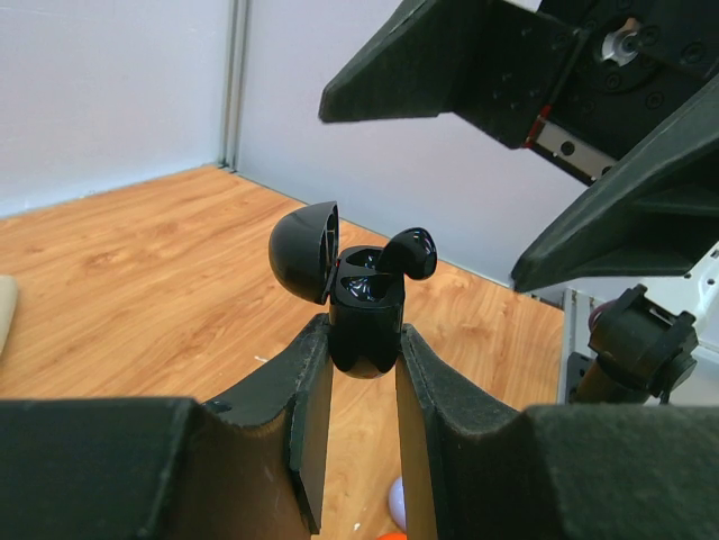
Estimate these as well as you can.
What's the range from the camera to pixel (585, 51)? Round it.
roughly 7 inches
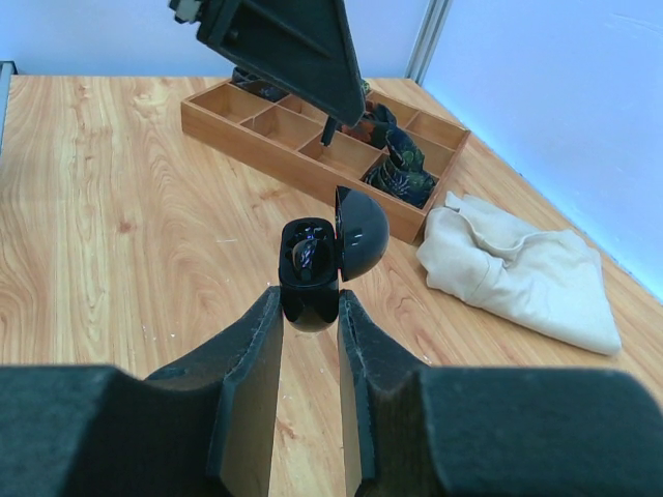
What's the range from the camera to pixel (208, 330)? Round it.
roughly 14 inches
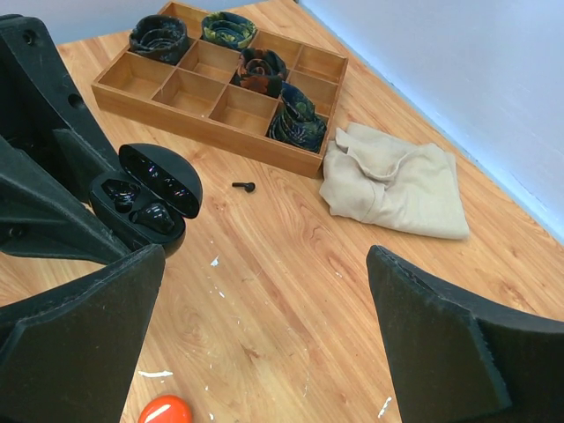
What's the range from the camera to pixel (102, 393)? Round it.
roughly 4 inches
